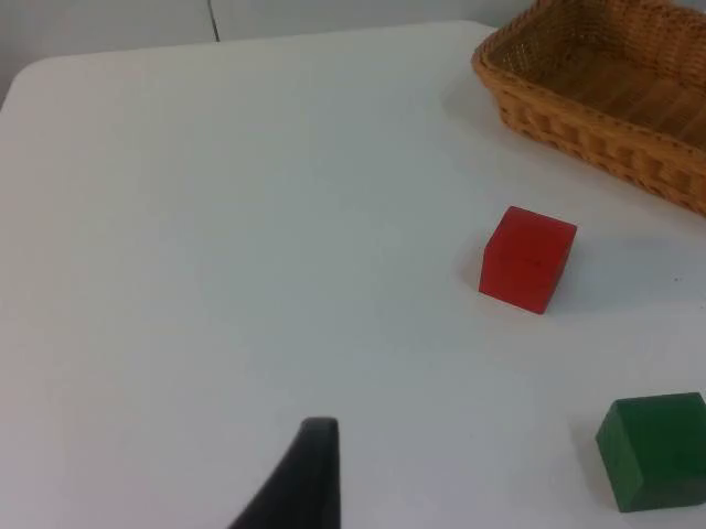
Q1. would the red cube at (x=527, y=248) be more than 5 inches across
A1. no

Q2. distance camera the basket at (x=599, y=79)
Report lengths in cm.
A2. roughly 64.7 centimetres

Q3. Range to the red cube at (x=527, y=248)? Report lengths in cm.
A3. roughly 46.2 centimetres

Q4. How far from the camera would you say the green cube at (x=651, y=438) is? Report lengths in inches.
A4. roughly 14.6 inches

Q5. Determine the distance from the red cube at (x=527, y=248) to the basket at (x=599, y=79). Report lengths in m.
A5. roughly 0.274 metres

